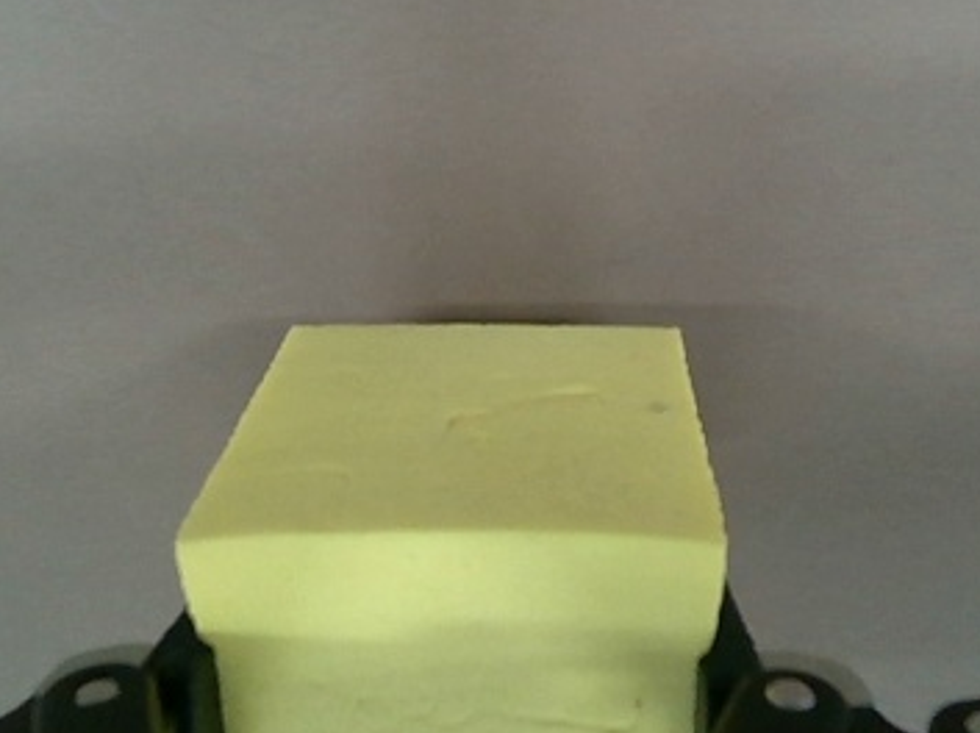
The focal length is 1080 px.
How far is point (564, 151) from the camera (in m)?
0.189
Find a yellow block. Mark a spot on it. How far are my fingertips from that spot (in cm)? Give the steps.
Where the fingertips would meet: pixel (471, 629), depth: about 16.4 cm
Yellow block: pixel (453, 551), depth: about 12.4 cm
Forward = object depth - fingertip depth = 12.4 - 16.4 = -4.0 cm
Right of the fingertips: about 0.1 cm
Down from the fingertips: about -2.5 cm
Straight-line distance = sqrt(forward^2 + right^2 + down^2) = sqrt((-4.0)^2 + 0.1^2 + (-2.5)^2) = 4.7 cm
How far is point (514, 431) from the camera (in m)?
0.143
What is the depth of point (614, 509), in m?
0.128
